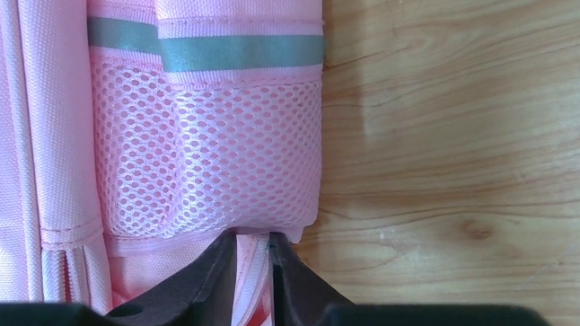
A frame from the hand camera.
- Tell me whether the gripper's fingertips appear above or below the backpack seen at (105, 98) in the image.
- below
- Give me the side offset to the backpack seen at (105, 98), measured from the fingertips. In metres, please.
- left by 0.049m
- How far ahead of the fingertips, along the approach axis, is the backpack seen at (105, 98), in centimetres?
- 2.6cm
